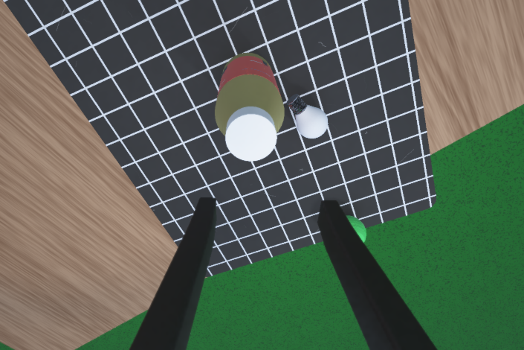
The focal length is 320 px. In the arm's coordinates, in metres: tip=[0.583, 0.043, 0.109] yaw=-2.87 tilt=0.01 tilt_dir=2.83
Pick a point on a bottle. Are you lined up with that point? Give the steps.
Bottle: pixel (249, 107)
Going straight down, the gripper lands at: (260, 144)
Error right in the image ≈ -0.009 m
Error up in the image ≈ 0.032 m
Image right, in the arm's axes = (cos(yaw), sin(yaw)) = (cos(-2.87), sin(-2.87)) = (-0.963, -0.268)
Image up, in the arm's axes = (-sin(yaw), cos(yaw)) = (0.268, -0.963)
Move = error right × image right + error up × image up = -0.009 × (-0.963, -0.268) + 0.032 × (0.268, -0.963) = (0.017, -0.028) m
Goal = tip + move = (0.583, 0.043) + (0.017, -0.028) = (0.600, 0.015) m
Distance to move = √(0.017² + (-0.028)²) = 0.033 m
Lined up (within 0.02 m)? 0.033 ≥ 0.02, so no
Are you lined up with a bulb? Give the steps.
Bulb: pixel (308, 118)
Going straight down, the gripper lands at: (260, 144)
Error right in the image ≈ 0.048 m
Error up in the image ≈ -0.010 m (as if seen from straight overhead; perspective puts the point's pixel above the landing spot)
Image right, in the arm's axes = (cos(yaw), sin(yaw)) = (cos(-2.87), sin(-2.87)) = (-0.963, -0.268)
Image up, in the arm's axes = (-sin(yaw), cos(yaw)) = (0.268, -0.963)
Move = error right × image right + error up × image up = 0.048 × (-0.963, -0.268) + (-0.010) × (0.268, -0.963) = (-0.049, -0.003) m
Goal = tip + move = (0.583, 0.043) + (-0.049, -0.003) = (0.534, 0.040) m
Distance to move = √((-0.049)² + (-0.003)²) = 0.049 m
Lined up (within 0.02 m)? 0.049 ≥ 0.02, so no
